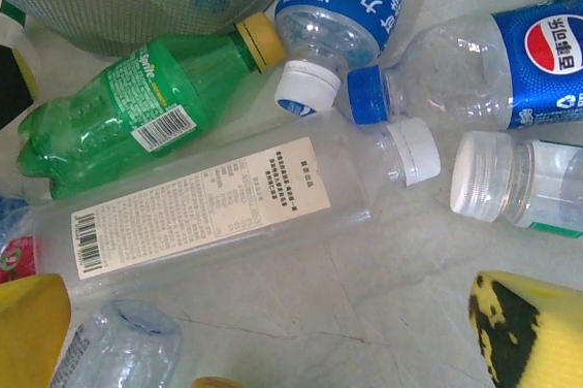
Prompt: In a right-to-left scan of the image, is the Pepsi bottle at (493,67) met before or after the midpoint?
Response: before

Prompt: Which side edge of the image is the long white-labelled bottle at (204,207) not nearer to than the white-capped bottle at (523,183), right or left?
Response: right

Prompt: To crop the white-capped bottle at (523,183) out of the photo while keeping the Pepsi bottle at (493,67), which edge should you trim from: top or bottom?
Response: bottom

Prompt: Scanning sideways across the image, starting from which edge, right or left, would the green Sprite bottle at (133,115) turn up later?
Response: right

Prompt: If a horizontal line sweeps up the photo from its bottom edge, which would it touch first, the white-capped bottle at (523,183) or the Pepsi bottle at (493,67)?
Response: the white-capped bottle

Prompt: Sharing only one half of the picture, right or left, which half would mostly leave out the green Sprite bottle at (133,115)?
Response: right

